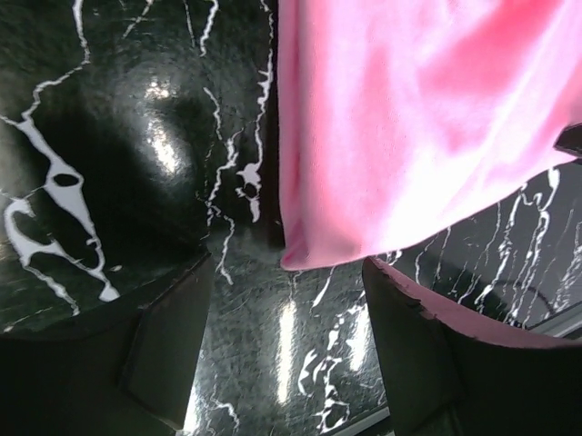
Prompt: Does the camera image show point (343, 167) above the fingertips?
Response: yes

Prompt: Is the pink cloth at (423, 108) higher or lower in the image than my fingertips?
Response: higher

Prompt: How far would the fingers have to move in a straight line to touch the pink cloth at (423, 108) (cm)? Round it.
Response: 8 cm

